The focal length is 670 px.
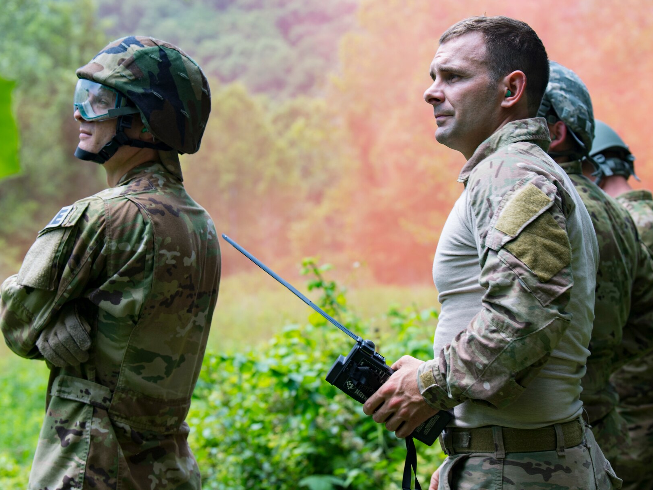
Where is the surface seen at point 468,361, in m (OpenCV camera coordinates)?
(0.31, 0.26, 1.46)

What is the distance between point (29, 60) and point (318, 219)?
18.7ft

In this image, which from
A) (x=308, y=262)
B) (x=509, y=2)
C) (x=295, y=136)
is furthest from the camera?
(x=295, y=136)

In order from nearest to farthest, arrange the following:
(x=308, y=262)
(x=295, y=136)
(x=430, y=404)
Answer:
(x=430, y=404), (x=308, y=262), (x=295, y=136)

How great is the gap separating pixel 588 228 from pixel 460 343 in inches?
20.5

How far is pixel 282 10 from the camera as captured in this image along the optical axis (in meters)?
14.7

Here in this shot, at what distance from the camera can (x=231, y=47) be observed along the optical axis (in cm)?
1438

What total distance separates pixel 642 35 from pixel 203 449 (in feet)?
33.0

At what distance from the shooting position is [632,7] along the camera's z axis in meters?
10.7

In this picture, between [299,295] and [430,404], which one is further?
[299,295]

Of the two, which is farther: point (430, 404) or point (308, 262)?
point (308, 262)

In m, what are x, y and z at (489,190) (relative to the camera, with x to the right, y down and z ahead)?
(0.37, -0.13, 1.54)

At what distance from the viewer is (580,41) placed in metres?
10.7

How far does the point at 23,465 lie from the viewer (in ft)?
15.8

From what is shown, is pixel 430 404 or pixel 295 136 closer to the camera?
pixel 430 404

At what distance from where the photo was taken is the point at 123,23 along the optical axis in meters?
15.3

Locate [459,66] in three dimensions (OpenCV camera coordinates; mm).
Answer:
(348, -466, 1742)

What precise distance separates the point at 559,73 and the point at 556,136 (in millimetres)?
278

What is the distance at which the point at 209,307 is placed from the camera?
7.22 feet

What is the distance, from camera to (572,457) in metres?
1.58

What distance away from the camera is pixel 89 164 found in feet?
44.3

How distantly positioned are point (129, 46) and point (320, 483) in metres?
2.16

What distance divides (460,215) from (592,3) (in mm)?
10597
